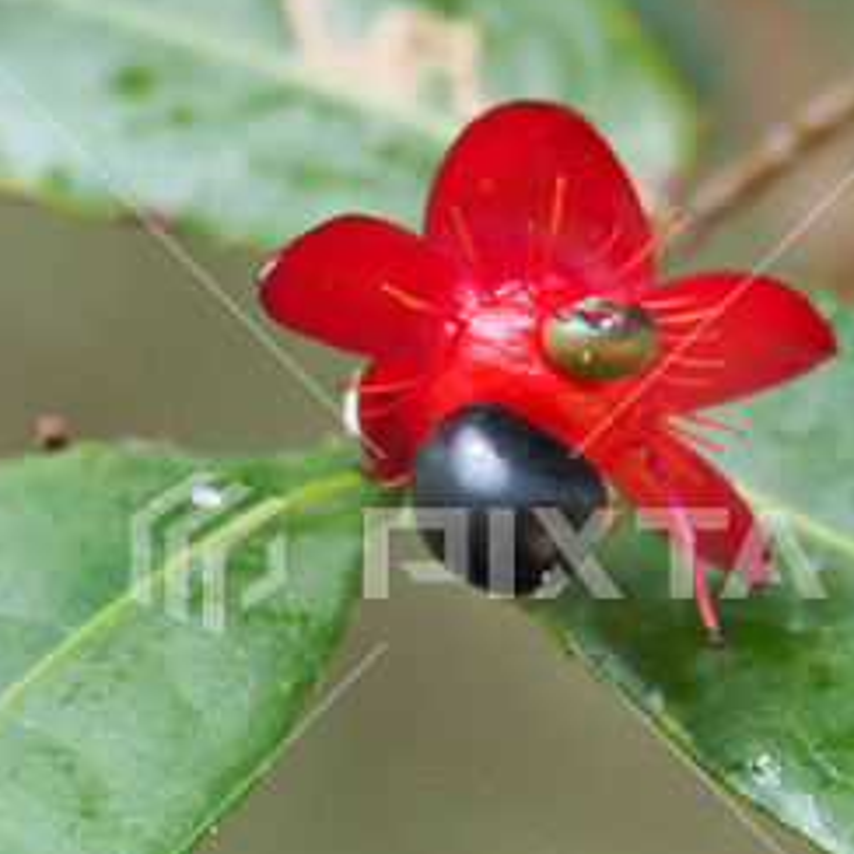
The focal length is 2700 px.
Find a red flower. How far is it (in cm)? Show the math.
Location: (512, 299)
Edges: (316, 229), (778, 383)
Size in the image = √((778 - 316)² + (383 - 229)²) = 487 px
Physical size ≈ 2.1 cm
Distance from the camera = focal length · physical size / size in the image = 2700 · 2.1 / 487 = 11.6 cm
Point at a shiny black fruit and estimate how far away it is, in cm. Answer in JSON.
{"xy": [502, 498], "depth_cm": 10.7}
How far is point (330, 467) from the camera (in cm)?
12.7
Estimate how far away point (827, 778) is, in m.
0.11
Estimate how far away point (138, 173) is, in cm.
14.3
